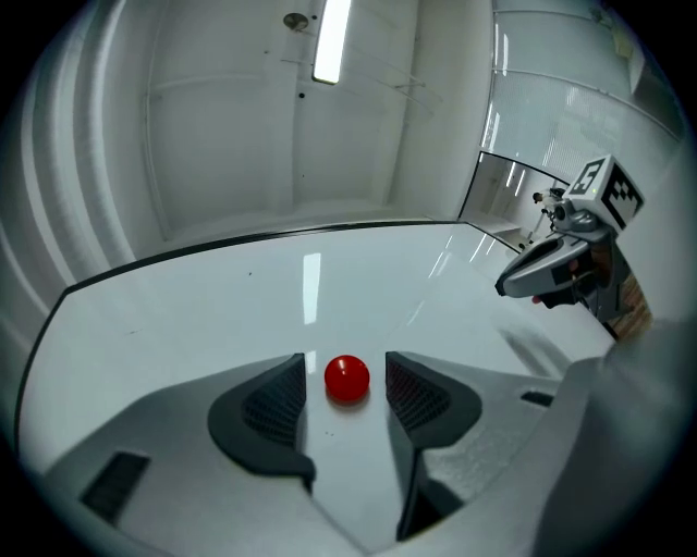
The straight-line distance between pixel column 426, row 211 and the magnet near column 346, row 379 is 2.7 m.
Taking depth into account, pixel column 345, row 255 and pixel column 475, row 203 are 2.7 m apart.
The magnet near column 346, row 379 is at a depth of 0.1 m.
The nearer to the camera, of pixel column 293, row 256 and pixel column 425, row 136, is pixel column 293, row 256.
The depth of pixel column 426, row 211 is 2.3 m.
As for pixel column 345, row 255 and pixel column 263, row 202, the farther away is pixel column 263, row 202.
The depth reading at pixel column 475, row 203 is 1.9 m.
